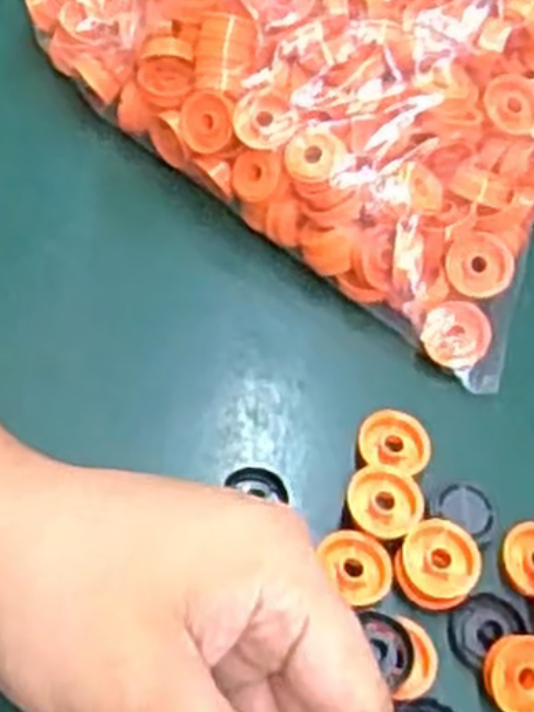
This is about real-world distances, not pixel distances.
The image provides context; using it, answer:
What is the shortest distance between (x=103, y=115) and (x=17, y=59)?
5.3 centimetres

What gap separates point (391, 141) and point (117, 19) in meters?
0.14

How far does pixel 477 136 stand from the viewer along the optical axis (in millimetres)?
441

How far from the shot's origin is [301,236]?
44.5cm

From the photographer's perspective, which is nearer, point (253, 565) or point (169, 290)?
point (253, 565)

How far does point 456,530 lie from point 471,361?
0.07 meters

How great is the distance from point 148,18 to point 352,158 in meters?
0.11

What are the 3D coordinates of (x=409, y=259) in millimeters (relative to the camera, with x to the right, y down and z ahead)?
(55, -38, 432)

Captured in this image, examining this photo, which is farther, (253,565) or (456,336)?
(456,336)

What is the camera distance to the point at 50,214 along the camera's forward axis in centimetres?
45.9

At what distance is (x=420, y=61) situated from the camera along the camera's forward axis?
434mm

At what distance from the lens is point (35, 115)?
48.0cm

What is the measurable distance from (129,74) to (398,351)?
0.17 meters

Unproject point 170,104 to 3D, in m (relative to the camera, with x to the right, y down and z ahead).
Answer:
(-0.041, -0.108, 0.457)

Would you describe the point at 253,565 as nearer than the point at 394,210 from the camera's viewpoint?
Yes

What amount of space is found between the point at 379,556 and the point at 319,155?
153 millimetres

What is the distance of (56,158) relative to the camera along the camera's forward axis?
1.552 feet

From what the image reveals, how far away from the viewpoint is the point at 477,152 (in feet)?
1.45

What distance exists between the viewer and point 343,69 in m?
0.43

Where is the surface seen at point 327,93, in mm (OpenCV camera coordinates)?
(24, -104, 429)

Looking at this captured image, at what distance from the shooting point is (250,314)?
0.45 metres
